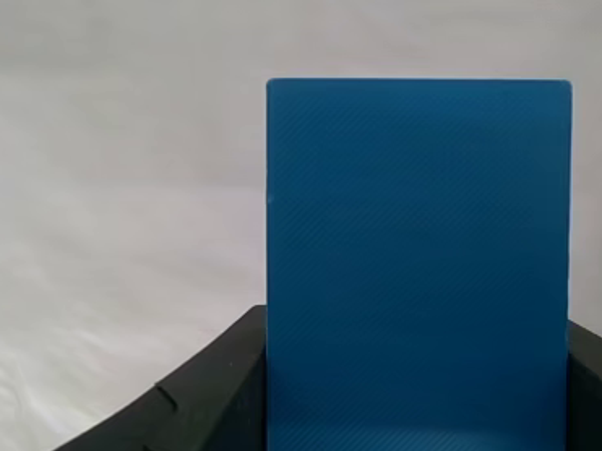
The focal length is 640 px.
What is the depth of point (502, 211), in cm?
8.5
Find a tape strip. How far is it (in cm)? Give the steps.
Position in the image: (417, 192)
Endpoints: (268, 346), (565, 346)
Apparent span = 565 − 268 = 297 px
True span ≈ 4.0 cm
Distance from the camera = focal length × true span / apparent span = 640 × 4.0 / 297 = 8.6 cm
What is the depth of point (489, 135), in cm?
8.5
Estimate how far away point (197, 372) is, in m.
0.08
